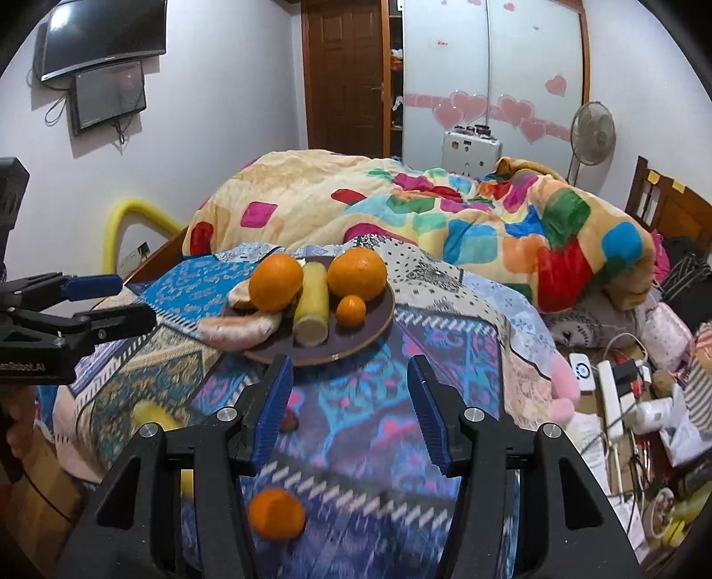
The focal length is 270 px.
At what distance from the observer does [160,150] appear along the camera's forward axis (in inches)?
41.48

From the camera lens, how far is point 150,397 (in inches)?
8.42

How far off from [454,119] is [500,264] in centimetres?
164.3

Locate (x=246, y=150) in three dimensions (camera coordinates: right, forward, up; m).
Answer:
(-0.766, 1.772, 1.091)

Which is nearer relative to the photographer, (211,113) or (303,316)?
(303,316)

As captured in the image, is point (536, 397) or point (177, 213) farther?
point (177, 213)

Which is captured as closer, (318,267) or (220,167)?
(318,267)

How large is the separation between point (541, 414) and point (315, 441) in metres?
0.360

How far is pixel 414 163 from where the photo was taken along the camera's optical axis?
1833 mm

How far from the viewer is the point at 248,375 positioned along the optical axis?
0.803 ft

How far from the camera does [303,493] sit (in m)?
0.158

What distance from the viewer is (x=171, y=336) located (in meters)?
0.288

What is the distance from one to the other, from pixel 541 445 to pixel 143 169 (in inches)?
62.17

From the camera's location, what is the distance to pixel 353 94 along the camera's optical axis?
207.4 centimetres

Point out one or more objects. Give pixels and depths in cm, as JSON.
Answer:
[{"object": "oranges", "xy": [356, 273], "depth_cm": 28.6}, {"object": "cloth", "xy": [445, 356], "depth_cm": 25.5}, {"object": "blanket", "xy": [401, 209], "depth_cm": 63.8}, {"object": "plate", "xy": [383, 321], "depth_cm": 27.0}]

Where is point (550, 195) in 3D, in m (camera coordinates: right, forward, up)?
(0.509, 0.520, 0.252)

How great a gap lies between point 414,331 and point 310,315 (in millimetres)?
113

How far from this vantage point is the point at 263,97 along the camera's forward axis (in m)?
1.754
